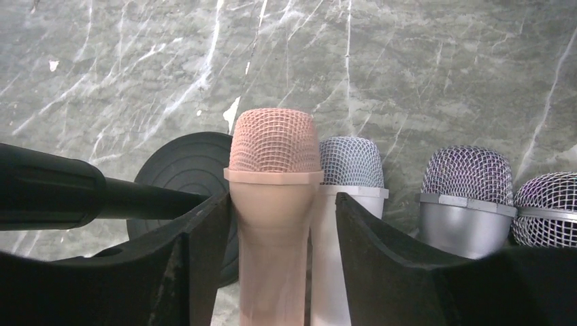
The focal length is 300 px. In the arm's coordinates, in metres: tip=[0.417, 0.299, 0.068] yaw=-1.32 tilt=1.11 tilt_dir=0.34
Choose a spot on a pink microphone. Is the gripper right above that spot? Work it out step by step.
Pink microphone: pixel (274, 176)
Where the gripper would land: (282, 198)
Gap right in the image ≈ 0.002 m
Gap up in the image ≈ 0.007 m
Image right, in the arm's axes = (cos(yaw), sin(yaw)) = (cos(-1.32), sin(-1.32)) = (0.248, -0.969)
Image up, in the arm's axes = (-sin(yaw), cos(yaw)) = (0.969, 0.248)
Move = gap right × image right + gap up × image up = 0.002 × (0.248, -0.969) + 0.007 × (0.969, 0.248) = (0.007, 0.000) m
Target = tip + move = (0.417, 0.299) + (0.007, 0.000) = (0.424, 0.299) m
Distance to move = √(0.007² + 0.000²) = 0.007 m
Lined up (within 0.02 m)? 0.007 < 0.02, so yes
